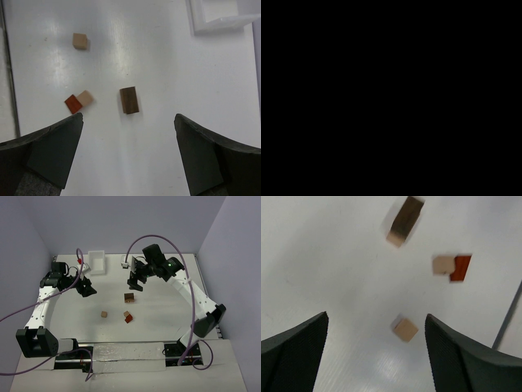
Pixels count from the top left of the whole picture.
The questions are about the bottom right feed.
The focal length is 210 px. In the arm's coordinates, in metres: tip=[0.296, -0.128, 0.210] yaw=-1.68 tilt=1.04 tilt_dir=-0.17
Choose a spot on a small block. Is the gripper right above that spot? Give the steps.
Small block: at (405, 327)
Going straight down, the gripper lands at: (367, 322)
Gap right in the image ≈ 0.062 m
Gap up in the image ≈ -0.007 m
Image right, in the arm's axes = (cos(yaw), sin(yaw)) = (cos(-1.68), sin(-1.68)) = (-0.109, -0.994)
Image up, in the arm's axes = (-sin(yaw), cos(yaw)) = (0.994, -0.109)
Move = gap right · image right + gap up · image up = 0.062 · (-0.109, -0.994) + (-0.007) · (0.994, -0.109) = (-0.014, -0.061) m
Target = tip + move = (0.296, -0.128) + (-0.014, -0.061) = (0.282, -0.189) m
Distance to move = √((-0.014)² + (-0.061)²) = 0.063 m
Lined up (within 0.02 m)? 0.063 ≥ 0.02, so no
